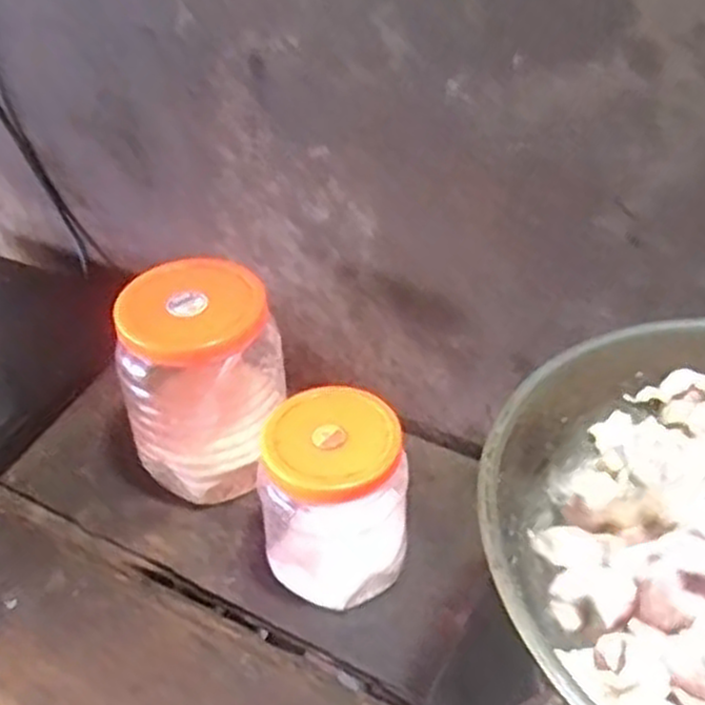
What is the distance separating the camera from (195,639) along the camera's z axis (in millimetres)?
587

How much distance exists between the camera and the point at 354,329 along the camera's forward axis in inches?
27.64

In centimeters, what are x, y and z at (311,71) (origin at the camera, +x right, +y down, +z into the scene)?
(-2.8, -19.3, 56.6)

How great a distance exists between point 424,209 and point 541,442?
0.21 meters

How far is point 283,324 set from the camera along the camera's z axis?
2.463ft

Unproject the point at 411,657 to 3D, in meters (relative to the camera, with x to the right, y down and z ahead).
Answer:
(0.042, 0.215, 0.587)

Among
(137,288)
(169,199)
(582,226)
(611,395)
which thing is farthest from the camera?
(169,199)

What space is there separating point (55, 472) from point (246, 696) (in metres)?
0.28

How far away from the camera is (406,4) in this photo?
50.8cm

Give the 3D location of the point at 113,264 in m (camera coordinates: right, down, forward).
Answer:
(-0.236, -0.087, 0.816)

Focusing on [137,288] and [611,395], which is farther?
[137,288]

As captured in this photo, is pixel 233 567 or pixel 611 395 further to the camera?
pixel 233 567

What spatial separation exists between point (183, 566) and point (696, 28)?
502 mm

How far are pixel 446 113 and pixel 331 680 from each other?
1.258 feet

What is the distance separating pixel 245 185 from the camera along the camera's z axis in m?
0.67

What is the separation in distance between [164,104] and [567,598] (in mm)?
485

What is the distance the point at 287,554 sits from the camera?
611mm

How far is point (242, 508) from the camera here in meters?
0.67

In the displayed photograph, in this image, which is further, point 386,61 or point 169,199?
point 169,199

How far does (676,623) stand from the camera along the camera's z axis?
1.176 ft

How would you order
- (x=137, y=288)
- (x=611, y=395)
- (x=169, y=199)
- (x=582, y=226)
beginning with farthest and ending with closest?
(x=169, y=199)
(x=137, y=288)
(x=582, y=226)
(x=611, y=395)

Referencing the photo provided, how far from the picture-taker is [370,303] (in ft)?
2.23

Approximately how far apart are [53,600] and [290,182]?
35.9 centimetres
